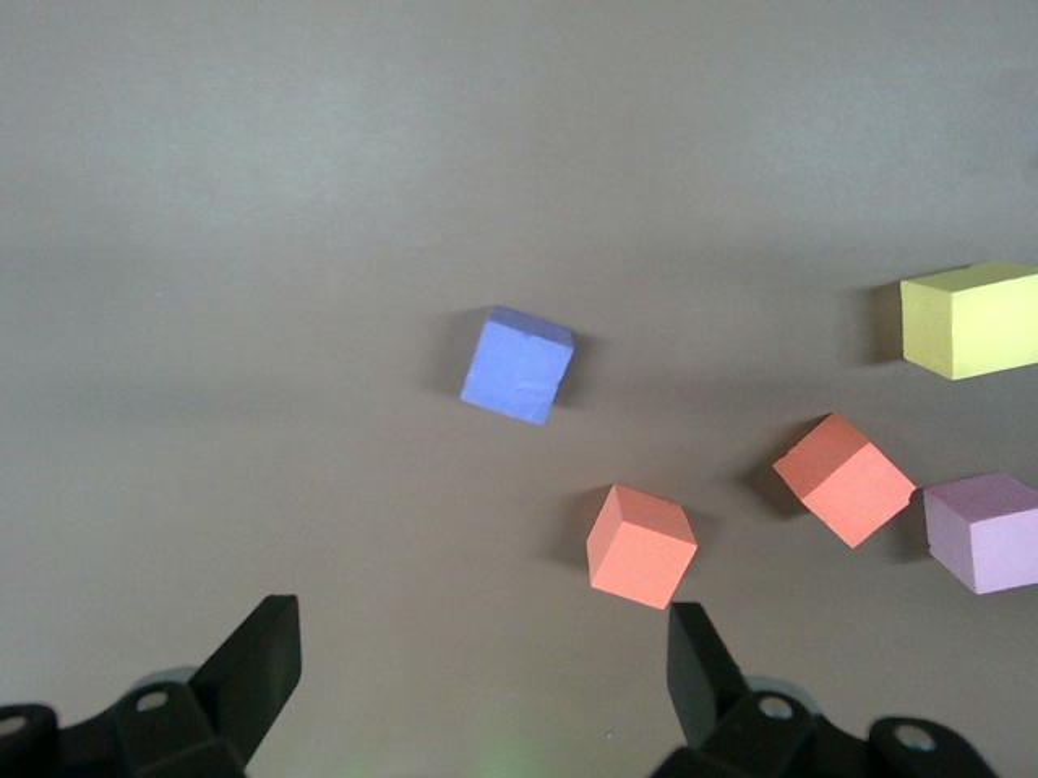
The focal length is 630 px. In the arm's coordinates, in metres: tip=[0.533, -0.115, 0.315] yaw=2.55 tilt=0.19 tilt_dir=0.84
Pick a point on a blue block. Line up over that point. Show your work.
Blue block: at (524, 352)
Going straight down, the gripper lands at: (517, 381)
Error right in the picture ≈ 0.005 m
Error up in the picture ≈ 0.019 m
Picture right, in the arm's axes = (cos(yaw), sin(yaw)) = (cos(2.55), sin(2.55)) = (-0.830, 0.558)
Picture up, in the arm's axes = (-sin(yaw), cos(yaw)) = (-0.558, -0.830)
Move = error right * picture right + error up * picture up = 0.005 * (-0.830, 0.558) + 0.019 * (-0.558, -0.830) = (-0.015, -0.013) m
New position = tip + move = (0.533, -0.115) + (-0.015, -0.013) = (0.518, -0.128) m
Distance to move = sqrt((-0.015)^2 + (-0.013)^2) = 0.01985 m
Lined up before moving (within 0.02 m)? 0.01985 < 0.02, so yes
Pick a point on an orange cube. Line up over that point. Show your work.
Orange cube: at (643, 543)
Going straight down, the gripper lands at: (517, 381)
Error right in the picture ≈ 0.087 m
Error up in the picture ≈ -0.122 m
Picture right, in the arm's axes = (cos(yaw), sin(yaw)) = (cos(2.55), sin(2.55)) = (-0.830, 0.558)
Picture up, in the arm's axes = (-sin(yaw), cos(yaw)) = (-0.558, -0.830)
Move = error right * picture right + error up * picture up = 0.087 * (-0.830, 0.558) + (-0.122) * (-0.558, -0.830) = (-0.004, 0.150) m
New position = tip + move = (0.533, -0.115) + (-0.004, 0.150) = (0.529, 0.035) m
Distance to move = sqrt((-0.004)^2 + 0.150^2) = 0.150 m
Lined up before moving (within 0.02 m)? 0.150 >= 0.02, so no
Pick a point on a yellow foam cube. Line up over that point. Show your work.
Yellow foam cube: at (970, 316)
Going straight down, the gripper lands at: (517, 381)
Error right in the picture ≈ 0.292 m
Error up in the picture ≈ 0.037 m
Picture right, in the arm's axes = (cos(yaw), sin(yaw)) = (cos(2.55), sin(2.55)) = (-0.830, 0.558)
Picture up, in the arm's axes = (-sin(yaw), cos(yaw)) = (-0.558, -0.830)
Move = error right * picture right + error up * picture up = 0.292 * (-0.830, 0.558) + 0.037 * (-0.558, -0.830) = (-0.263, 0.132) m
New position = tip + move = (0.533, -0.115) + (-0.263, 0.132) = (0.270, 0.017) m
Distance to move = sqrt((-0.263)^2 + 0.132^2) = 0.294 m
Lined up before moving (within 0.02 m)? 0.294 >= 0.02, so no
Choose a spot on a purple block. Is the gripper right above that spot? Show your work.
Purple block: at (982, 517)
Going straight down, the gripper lands at: (517, 381)
Error right in the picture ≈ 0.332 m
Error up in the picture ≈ -0.110 m
Picture right, in the arm's axes = (cos(yaw), sin(yaw)) = (cos(2.55), sin(2.55)) = (-0.830, 0.558)
Picture up, in the arm's axes = (-sin(yaw), cos(yaw)) = (-0.558, -0.830)
Move = error right * picture right + error up * picture up = 0.332 * (-0.830, 0.558) + (-0.110) * (-0.558, -0.830) = (-0.214, 0.277) m
New position = tip + move = (0.533, -0.115) + (-0.214, 0.277) = (0.319, 0.162) m
Distance to move = sqrt((-0.214)^2 + 0.277^2) = 0.350 m
Lined up (within 0.02 m)? 0.350 >= 0.02, so no
